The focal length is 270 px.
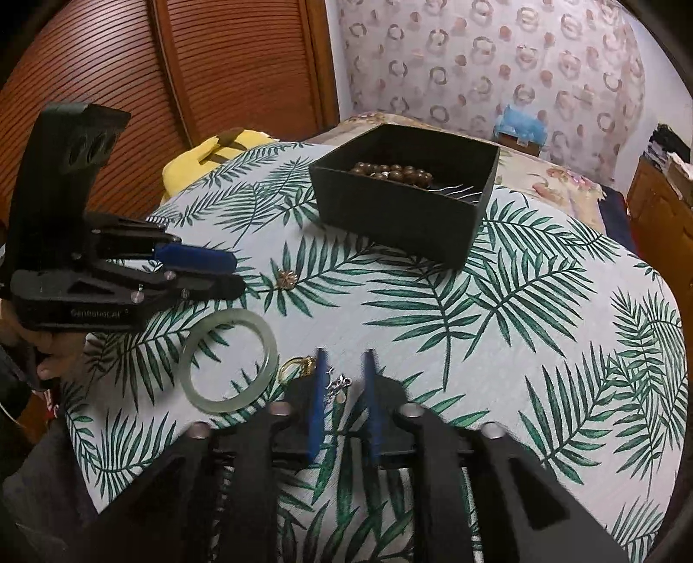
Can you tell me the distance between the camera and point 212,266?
162 millimetres

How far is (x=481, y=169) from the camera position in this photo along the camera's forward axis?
0.212m

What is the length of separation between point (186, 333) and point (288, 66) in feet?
4.059

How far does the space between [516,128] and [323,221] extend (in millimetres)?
1887

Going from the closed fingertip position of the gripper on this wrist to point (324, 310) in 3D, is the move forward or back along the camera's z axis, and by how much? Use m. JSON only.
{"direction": "forward", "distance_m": 0.042}

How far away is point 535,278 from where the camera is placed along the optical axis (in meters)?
0.165

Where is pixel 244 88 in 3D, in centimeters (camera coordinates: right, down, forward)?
(-38.9, -78.5, 74.9)

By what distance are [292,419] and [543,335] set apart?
157mm

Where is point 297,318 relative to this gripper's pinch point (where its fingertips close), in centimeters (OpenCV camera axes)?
(-3.2, -2.0, 4.0)

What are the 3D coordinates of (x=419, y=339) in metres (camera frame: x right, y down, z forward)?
(0.043, 0.027, 0.150)

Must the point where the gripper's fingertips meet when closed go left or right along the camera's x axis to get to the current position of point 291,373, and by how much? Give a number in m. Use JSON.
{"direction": "left", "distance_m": 0.032}

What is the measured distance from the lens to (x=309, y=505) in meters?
0.099

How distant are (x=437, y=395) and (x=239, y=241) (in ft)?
0.678

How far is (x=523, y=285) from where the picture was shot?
0.163m

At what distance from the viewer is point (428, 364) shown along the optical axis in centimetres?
14.0

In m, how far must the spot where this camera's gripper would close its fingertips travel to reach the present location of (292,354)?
0.041

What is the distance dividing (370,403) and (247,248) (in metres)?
0.182

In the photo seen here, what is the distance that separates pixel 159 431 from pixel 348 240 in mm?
201

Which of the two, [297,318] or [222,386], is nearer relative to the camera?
[222,386]

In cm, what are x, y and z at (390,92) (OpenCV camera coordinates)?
(35.4, -157.4, 165.2)

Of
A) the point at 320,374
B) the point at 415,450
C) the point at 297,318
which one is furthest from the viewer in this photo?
the point at 297,318

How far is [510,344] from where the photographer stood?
13.8cm

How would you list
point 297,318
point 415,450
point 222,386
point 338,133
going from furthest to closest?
point 338,133
point 297,318
point 222,386
point 415,450

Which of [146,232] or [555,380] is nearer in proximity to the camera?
[555,380]

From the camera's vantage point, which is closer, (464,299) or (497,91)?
(464,299)

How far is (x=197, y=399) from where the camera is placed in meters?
0.138

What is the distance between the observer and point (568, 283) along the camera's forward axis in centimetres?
15.6
